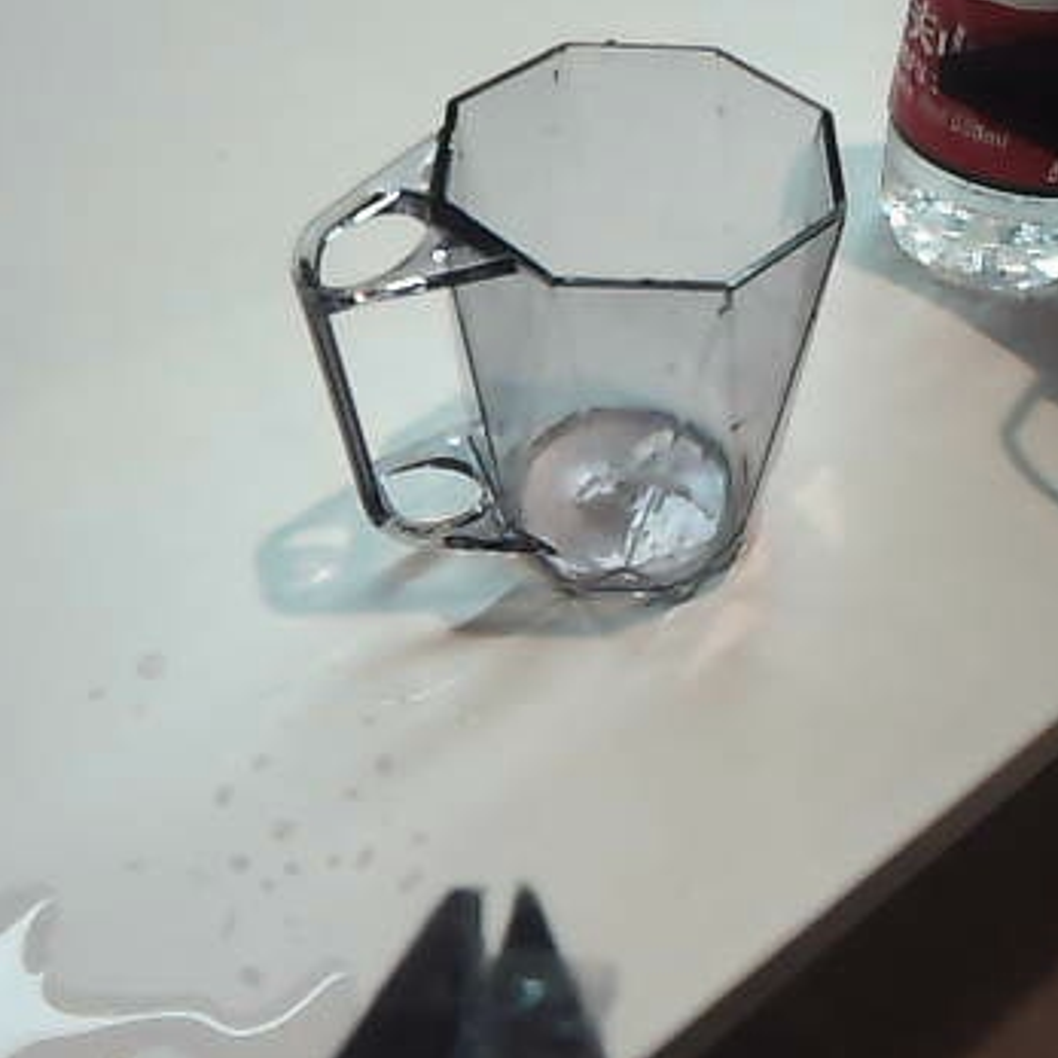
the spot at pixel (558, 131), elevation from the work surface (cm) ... 9.3
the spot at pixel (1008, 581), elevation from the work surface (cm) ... 0.0
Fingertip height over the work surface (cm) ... 16.4
